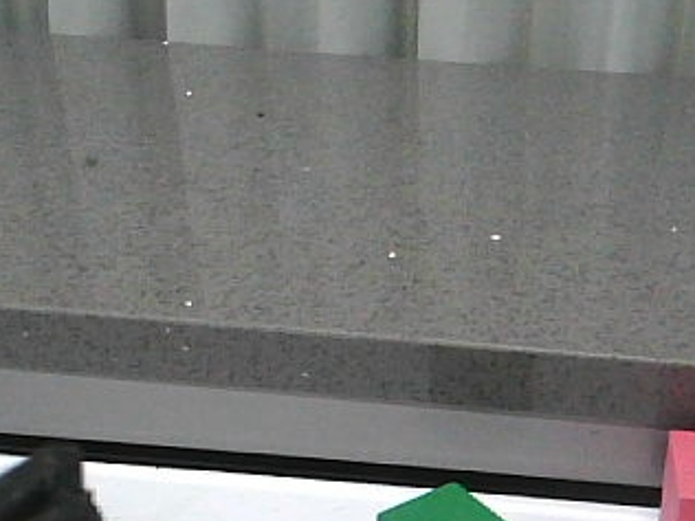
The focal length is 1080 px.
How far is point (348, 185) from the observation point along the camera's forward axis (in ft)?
2.616

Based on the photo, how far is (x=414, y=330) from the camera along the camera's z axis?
58.6 cm

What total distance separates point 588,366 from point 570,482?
0.077 m

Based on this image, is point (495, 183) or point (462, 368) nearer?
point (462, 368)

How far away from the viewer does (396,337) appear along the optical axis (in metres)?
0.580

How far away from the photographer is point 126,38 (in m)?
1.240

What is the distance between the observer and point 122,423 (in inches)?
25.15

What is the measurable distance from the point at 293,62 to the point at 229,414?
59.2 cm

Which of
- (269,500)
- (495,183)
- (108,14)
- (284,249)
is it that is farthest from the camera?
(108,14)

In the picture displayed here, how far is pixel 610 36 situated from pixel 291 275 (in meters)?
0.596

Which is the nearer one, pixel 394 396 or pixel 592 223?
pixel 394 396

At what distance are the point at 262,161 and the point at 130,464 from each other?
0.958 ft

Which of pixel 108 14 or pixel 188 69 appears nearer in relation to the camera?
pixel 188 69

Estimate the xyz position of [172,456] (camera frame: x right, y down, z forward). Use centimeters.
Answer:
(-10.1, 11.4, 64.2)

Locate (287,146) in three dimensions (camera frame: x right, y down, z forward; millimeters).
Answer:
(-48, -92, 883)

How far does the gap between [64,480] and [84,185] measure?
2.380 feet

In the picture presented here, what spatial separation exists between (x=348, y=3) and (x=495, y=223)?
1.630ft

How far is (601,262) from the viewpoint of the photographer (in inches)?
26.23

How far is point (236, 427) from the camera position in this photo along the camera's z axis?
2.048 ft

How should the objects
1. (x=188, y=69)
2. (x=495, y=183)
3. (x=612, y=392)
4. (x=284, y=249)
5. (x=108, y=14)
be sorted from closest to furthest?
(x=612, y=392), (x=284, y=249), (x=495, y=183), (x=188, y=69), (x=108, y=14)

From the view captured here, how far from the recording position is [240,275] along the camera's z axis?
0.654 metres

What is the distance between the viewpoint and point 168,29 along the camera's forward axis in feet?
3.986

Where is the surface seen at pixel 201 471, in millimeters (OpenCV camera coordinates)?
(-83, 122, 633)
